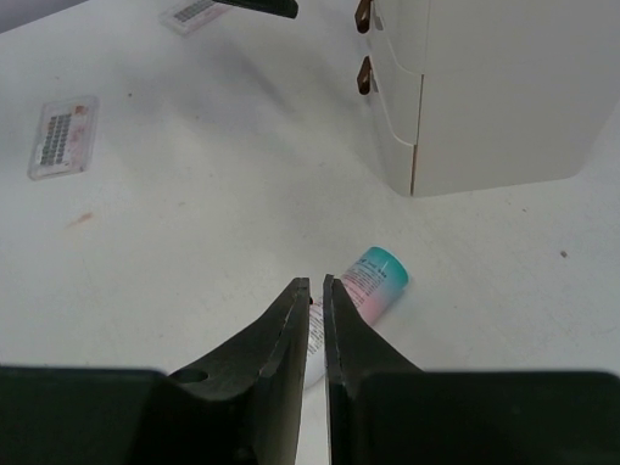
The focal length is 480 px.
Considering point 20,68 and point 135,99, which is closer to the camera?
point 135,99

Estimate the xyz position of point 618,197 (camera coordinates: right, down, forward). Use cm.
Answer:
(29.9, -3.4, 44.4)

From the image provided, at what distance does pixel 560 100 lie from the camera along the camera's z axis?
0.37 metres

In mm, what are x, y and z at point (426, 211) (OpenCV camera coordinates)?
(115, -21, 463)

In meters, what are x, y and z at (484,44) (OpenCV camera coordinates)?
(0.120, -0.130, 0.322)

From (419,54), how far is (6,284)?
437mm

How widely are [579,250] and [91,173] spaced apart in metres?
0.51

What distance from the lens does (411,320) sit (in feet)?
1.33

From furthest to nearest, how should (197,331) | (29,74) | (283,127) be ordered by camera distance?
(29,74) > (283,127) > (197,331)

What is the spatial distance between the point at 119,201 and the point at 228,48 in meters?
0.26

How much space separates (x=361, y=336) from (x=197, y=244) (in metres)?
0.39

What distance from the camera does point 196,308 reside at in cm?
43.7

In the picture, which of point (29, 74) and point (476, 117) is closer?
point (476, 117)

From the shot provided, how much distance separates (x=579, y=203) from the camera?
0.45 metres

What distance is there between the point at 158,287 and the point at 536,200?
0.37m

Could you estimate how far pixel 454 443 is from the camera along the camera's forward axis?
31 mm

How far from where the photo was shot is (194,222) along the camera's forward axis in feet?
1.61

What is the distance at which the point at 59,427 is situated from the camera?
1.37 inches

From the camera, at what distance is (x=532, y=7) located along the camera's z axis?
29.8cm

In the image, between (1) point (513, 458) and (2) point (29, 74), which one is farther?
(2) point (29, 74)

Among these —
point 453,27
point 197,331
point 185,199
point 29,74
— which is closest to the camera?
point 453,27

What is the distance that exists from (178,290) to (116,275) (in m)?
0.07

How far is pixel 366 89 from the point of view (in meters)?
0.52
